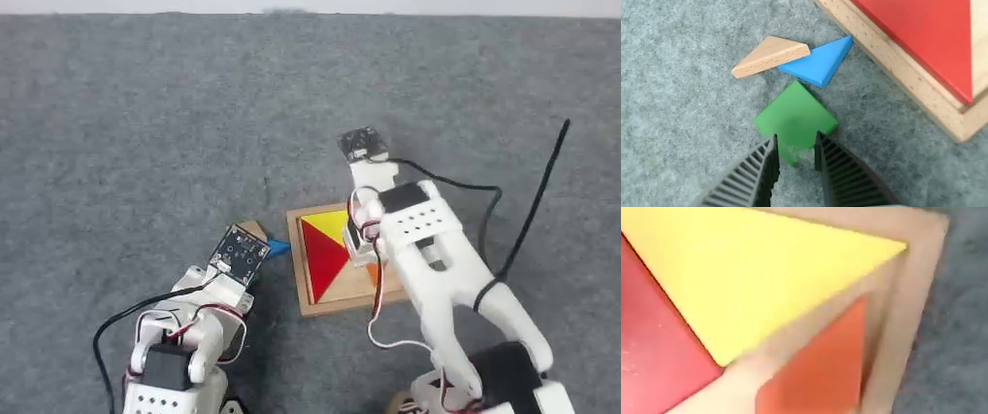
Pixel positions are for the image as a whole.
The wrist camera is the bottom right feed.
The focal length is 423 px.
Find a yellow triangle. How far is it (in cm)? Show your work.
Position in the image: (736, 276)
Endpoints: (712, 355), (745, 207)
Apparent size = sqrt((745 - 712)^2 + (355 - 207)^2) = 152 px
True size ≈ 4.7 cm
Distance from the camera = focal length * true size / apparent size = 423 * 4.7 / 152 = 13.1 cm
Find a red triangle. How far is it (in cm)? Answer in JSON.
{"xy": [627, 354], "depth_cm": 14.4}
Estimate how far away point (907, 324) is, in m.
0.13
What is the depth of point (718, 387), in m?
0.15
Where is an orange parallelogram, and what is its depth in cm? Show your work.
Position in the image: (814, 379)
Endpoints: (797, 353), (851, 410)
Apparent size = sqrt((851 - 797)^2 + (410 - 353)^2) = 79 px
True size ≈ 2.7 cm
Distance from the camera = focal length * true size / apparent size = 423 * 2.7 / 79 = 14.5 cm
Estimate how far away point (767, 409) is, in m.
0.15
